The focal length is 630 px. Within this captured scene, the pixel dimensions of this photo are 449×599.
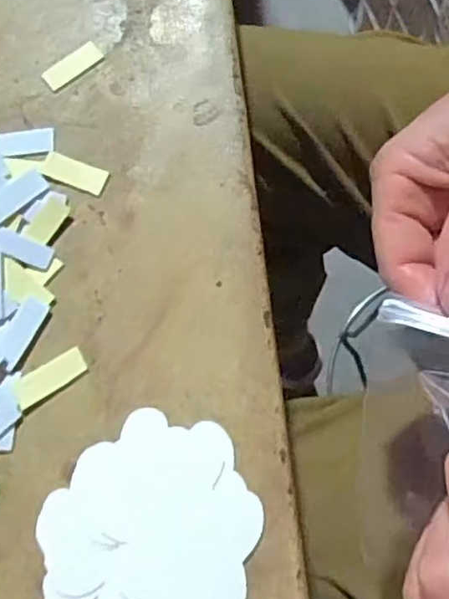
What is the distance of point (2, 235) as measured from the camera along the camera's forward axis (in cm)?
25.4

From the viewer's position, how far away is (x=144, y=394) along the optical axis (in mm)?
248

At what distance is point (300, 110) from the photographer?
388 mm

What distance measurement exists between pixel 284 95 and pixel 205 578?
0.27 m

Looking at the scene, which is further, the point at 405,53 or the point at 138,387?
the point at 405,53

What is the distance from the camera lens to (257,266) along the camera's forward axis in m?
0.26

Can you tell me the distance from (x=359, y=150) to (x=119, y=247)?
0.679 ft

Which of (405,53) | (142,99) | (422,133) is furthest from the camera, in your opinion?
(405,53)

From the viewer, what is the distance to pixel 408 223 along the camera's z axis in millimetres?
241

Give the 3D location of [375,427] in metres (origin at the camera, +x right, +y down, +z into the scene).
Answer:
(0.086, 0.071, 0.371)

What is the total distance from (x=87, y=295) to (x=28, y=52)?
11.8 centimetres

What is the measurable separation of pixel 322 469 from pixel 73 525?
6.40 inches

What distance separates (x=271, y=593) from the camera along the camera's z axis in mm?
234

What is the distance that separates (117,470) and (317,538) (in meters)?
0.15

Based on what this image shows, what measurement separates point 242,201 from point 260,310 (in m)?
0.05

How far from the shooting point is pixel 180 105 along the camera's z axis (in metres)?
0.27

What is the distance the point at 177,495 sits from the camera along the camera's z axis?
239 mm

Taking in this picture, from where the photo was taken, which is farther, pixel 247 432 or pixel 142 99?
pixel 142 99

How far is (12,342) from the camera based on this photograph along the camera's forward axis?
250 millimetres

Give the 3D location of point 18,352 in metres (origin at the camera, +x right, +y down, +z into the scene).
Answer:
(-0.078, 0.019, 0.250)

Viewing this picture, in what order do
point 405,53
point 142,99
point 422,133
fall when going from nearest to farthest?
point 422,133, point 142,99, point 405,53

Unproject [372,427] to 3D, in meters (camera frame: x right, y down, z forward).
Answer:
(0.085, 0.070, 0.372)
